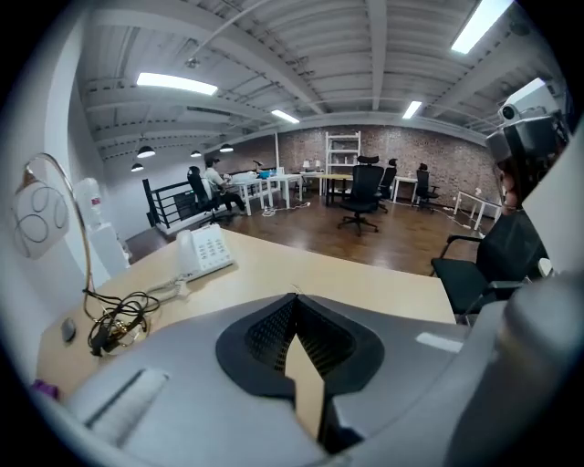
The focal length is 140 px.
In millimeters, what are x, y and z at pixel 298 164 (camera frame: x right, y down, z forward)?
(174, -2539, 4885)

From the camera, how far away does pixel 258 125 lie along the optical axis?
4520 millimetres

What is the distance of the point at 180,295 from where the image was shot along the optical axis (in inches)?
10.95

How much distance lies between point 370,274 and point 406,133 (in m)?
5.408

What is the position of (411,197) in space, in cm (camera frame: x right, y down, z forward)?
(393.1, -116.4, 376.1)

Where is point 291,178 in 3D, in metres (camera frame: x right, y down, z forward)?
(-0.064, -1.285, 3.169)

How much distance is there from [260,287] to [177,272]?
28.4cm

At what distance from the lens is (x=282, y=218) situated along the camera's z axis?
2.838 meters

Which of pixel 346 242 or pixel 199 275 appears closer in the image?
pixel 199 275

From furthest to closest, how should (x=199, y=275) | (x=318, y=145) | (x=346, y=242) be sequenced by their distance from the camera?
(x=318, y=145)
(x=346, y=242)
(x=199, y=275)

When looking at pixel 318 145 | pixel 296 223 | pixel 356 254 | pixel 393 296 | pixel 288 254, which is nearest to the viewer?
pixel 393 296

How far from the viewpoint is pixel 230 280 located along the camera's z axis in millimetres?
338

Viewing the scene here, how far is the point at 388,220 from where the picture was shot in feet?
8.552

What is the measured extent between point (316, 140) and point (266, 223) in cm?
371.5

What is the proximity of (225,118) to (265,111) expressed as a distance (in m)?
1.289

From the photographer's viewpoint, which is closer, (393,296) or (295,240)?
(393,296)

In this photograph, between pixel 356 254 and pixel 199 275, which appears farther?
pixel 356 254

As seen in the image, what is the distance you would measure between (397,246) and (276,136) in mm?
5337

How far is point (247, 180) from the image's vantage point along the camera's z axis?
9.405ft

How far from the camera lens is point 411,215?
2821 mm

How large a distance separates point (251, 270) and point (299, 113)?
541.9cm

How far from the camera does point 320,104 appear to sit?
300.8 centimetres

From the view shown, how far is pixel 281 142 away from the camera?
481.7cm
